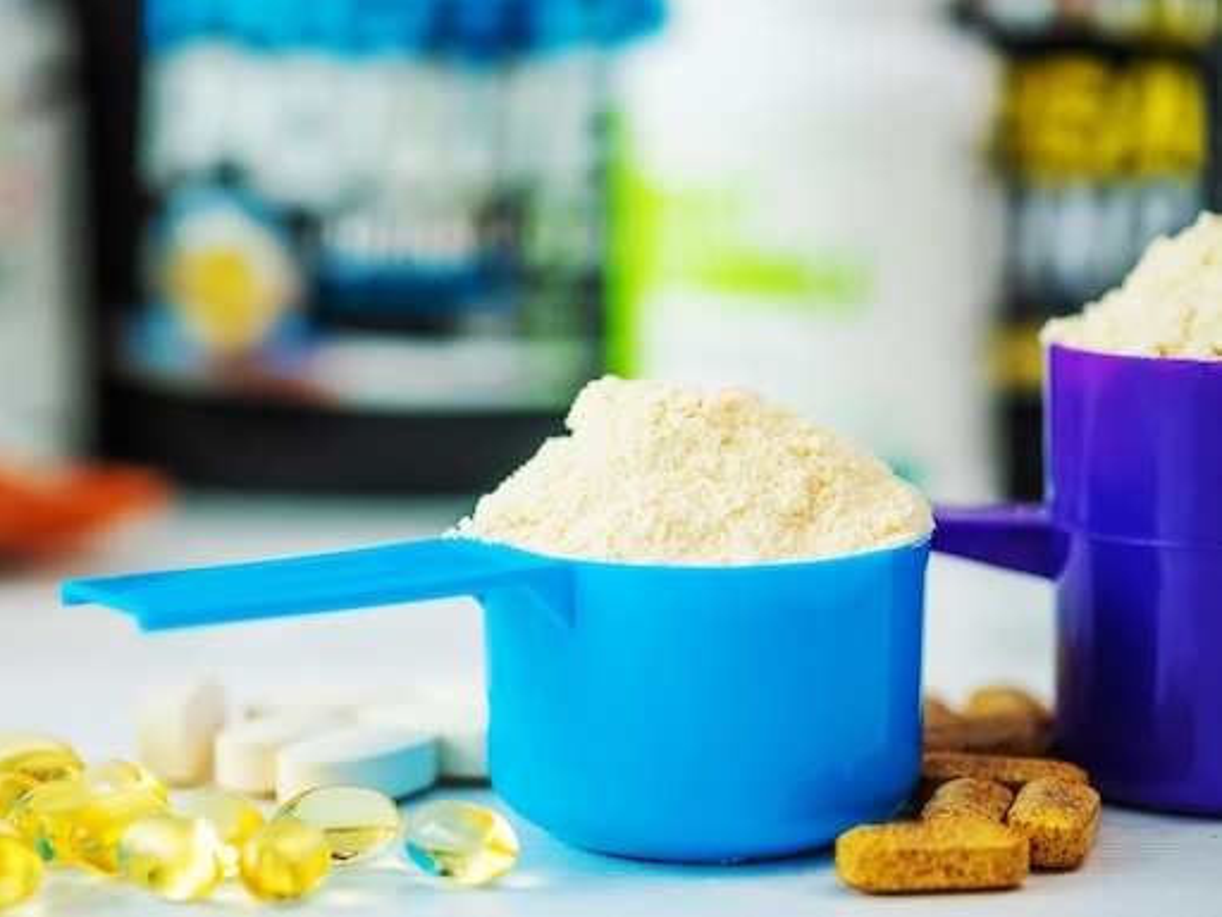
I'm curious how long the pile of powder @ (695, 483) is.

5.5 centimeters

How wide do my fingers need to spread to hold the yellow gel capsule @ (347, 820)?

1.0 centimeters

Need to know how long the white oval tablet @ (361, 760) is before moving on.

2.2 centimeters

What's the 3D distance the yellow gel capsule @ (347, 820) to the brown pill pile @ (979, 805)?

8.2 centimeters

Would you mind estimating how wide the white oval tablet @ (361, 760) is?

0.8 centimeters

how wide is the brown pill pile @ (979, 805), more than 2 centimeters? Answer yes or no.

yes

